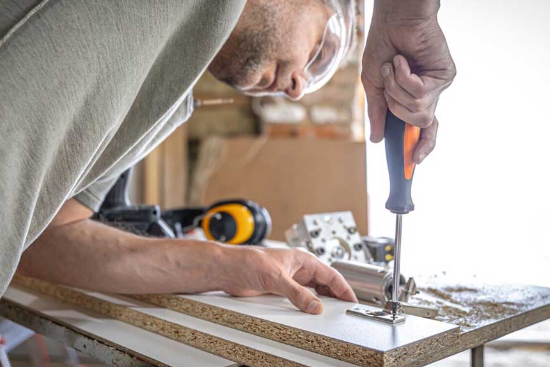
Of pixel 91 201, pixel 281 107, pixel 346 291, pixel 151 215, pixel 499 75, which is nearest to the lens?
pixel 346 291

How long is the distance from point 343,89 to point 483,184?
1.48m

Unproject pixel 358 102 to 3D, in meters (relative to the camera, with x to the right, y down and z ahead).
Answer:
(0.49, -0.48, 3.57)

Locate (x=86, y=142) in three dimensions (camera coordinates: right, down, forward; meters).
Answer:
(-0.22, -0.05, 0.71)

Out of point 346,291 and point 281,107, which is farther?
point 281,107

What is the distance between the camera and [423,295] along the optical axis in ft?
3.47

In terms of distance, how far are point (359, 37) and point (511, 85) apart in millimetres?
560

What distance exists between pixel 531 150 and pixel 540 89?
0.28 metres

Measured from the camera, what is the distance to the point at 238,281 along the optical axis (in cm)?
100

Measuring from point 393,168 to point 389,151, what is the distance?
1.0 inches

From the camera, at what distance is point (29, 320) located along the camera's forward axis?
3.55 feet

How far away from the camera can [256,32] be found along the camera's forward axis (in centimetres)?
123

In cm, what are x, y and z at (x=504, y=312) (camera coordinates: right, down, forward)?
(36, 20, 95)

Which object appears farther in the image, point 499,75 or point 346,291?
point 499,75

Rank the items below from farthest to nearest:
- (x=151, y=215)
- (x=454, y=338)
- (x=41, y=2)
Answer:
1. (x=151, y=215)
2. (x=454, y=338)
3. (x=41, y=2)

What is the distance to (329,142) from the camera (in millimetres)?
3159

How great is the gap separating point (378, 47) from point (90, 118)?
0.42 meters

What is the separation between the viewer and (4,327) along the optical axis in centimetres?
196

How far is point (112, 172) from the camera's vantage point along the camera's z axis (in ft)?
3.78

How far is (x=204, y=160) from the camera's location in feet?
12.0

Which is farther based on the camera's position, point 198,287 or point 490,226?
point 490,226

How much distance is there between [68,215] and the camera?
1.13 metres

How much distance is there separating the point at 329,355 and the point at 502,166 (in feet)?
6.16
